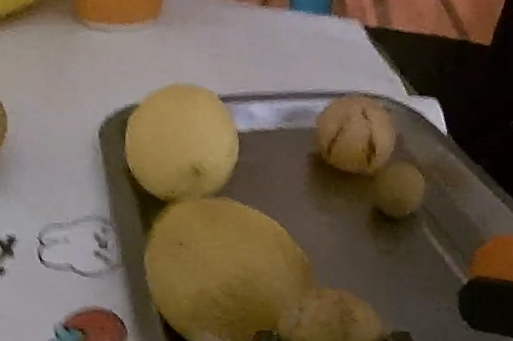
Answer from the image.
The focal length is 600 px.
In 'the bigger yellow fruit seen at column 228, row 272 is ___ the camera than the small tan ball-shaped fruit seen at column 399, row 189', which phrase, farther from or closer to, would make the sentence wrong?
farther from
Suppose another picture is butted against this photo's left edge. Is the walnut nearer that shared border than the opposite edge?
no
If the picture were reflected across its vertical centre line, is the bigger yellow fruit seen at column 228, row 272 then to the right or left of the walnut?
right
If the camera's view of one object were obstructed by the other after lining them up, which would be getting obstructed, the bigger yellow fruit seen at column 228, row 272 or the walnut?
the walnut
Viewing this image upside down (turned, not mirrored), which side of the small tan ball-shaped fruit seen at column 399, row 189 is the round yellow fruit seen at column 181, row 142 on, left or right?
right
Suppose this picture is shown in an ordinary, unmirrored preview. Does the small tan ball-shaped fruit seen at column 399, row 189 appear on the left or right side of the round yellow fruit seen at column 181, row 142?
right
